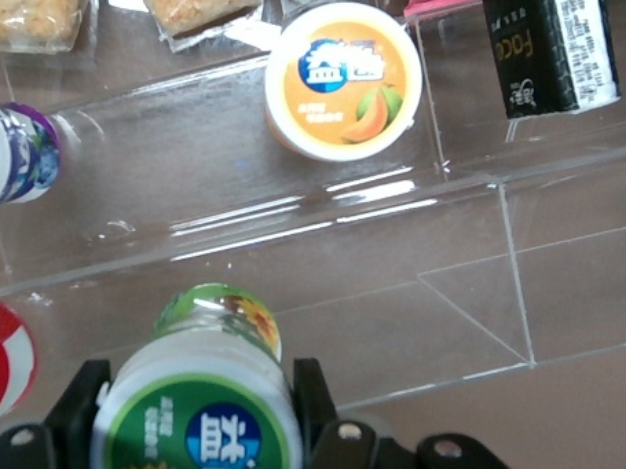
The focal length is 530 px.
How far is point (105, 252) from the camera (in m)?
0.361
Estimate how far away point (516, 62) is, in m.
0.232
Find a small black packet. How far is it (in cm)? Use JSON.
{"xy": [545, 11], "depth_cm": 20.8}
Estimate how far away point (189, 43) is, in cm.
34.5
